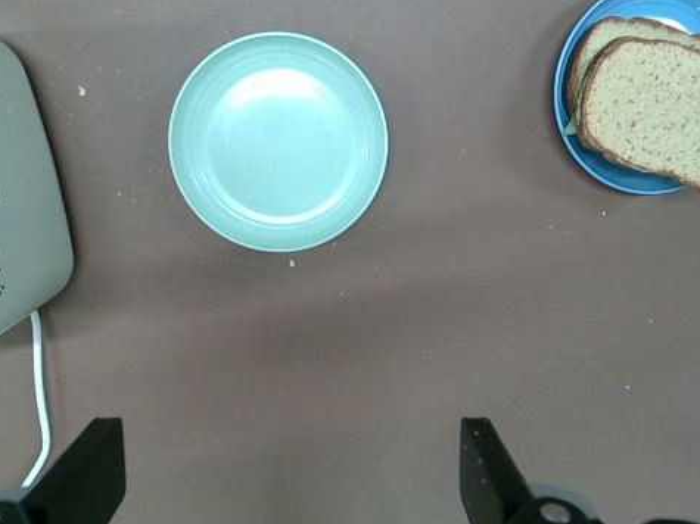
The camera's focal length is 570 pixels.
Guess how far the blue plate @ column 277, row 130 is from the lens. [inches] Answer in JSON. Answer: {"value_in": 21.0}
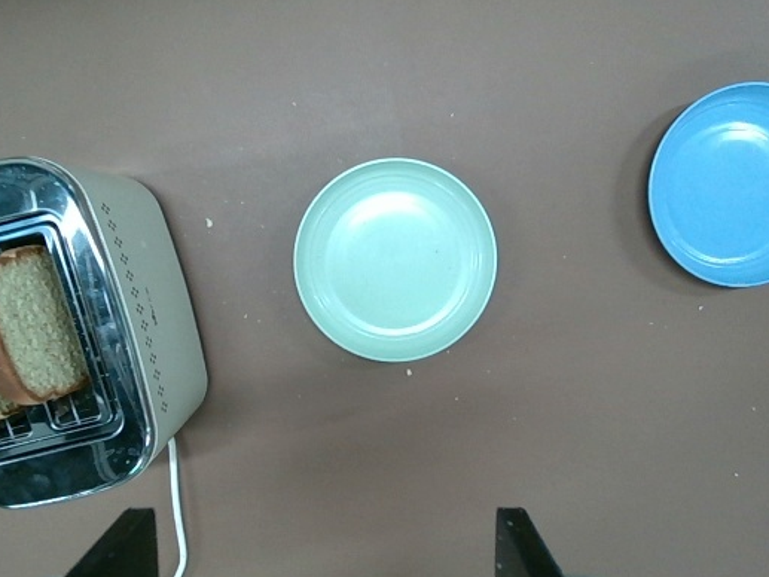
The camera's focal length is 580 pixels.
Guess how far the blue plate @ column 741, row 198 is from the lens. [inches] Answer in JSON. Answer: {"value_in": 22.7}
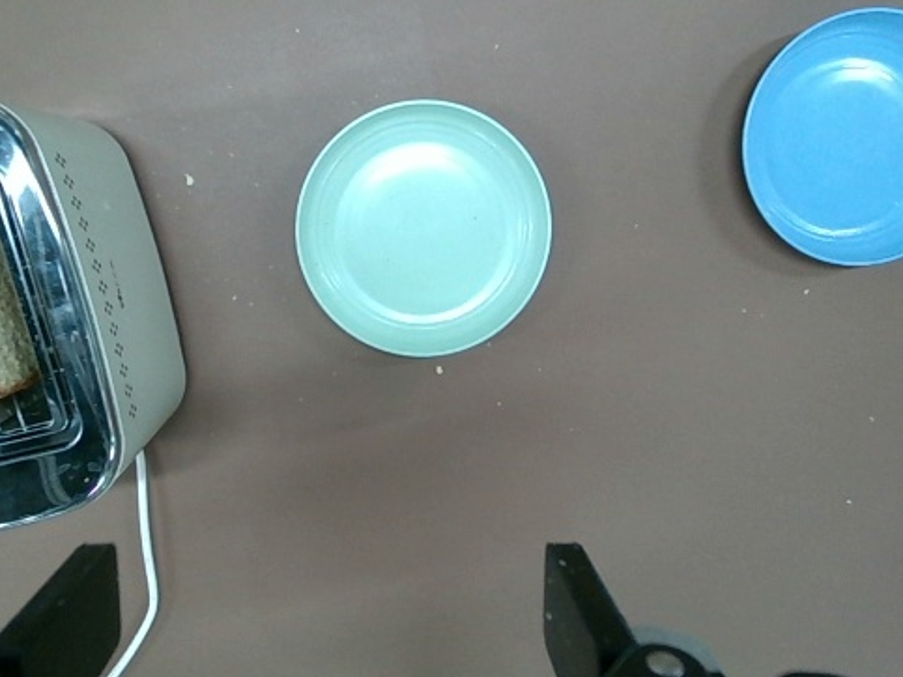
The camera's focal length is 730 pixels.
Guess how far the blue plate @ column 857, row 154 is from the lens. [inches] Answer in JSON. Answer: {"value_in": 22.7}
